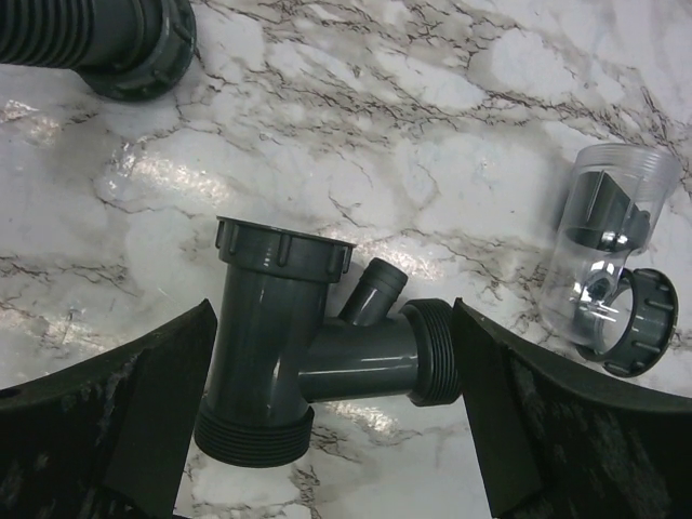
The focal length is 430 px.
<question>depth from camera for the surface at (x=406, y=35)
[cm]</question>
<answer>26.3</answer>
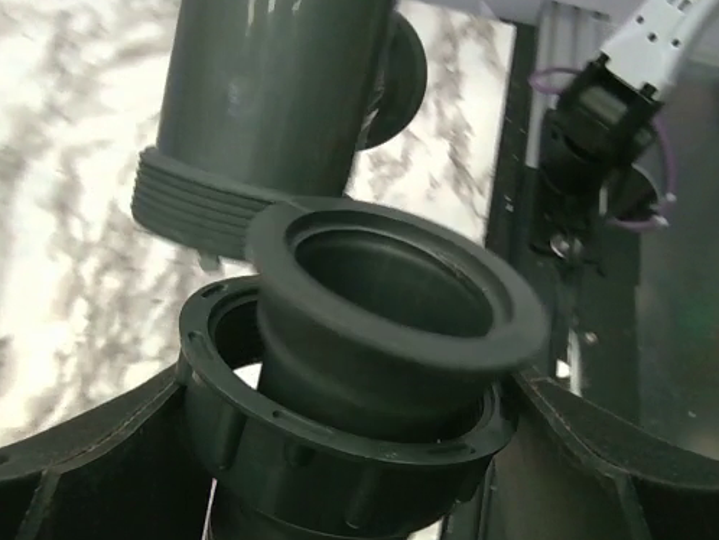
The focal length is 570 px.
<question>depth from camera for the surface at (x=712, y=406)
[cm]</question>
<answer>48.9</answer>
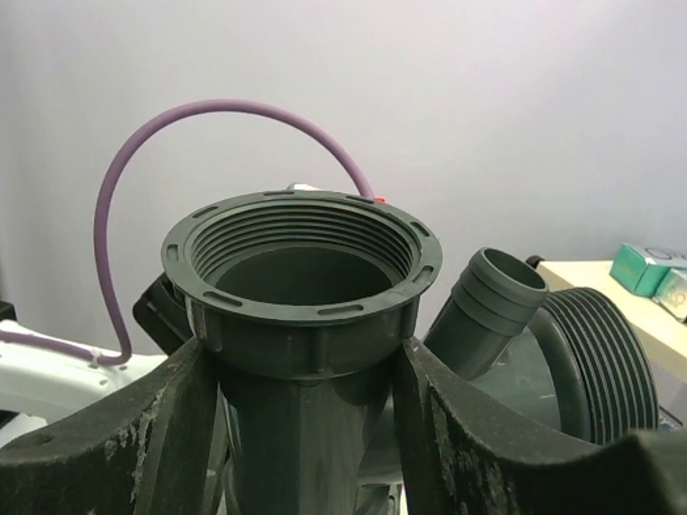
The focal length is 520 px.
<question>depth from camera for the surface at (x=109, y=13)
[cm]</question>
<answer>52.6</answer>
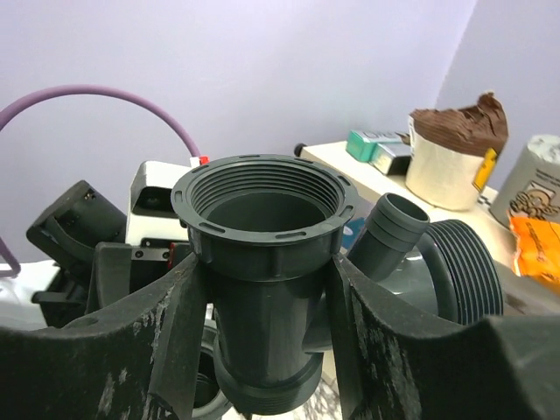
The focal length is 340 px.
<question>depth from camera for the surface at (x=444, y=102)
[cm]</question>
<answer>81.4</answer>
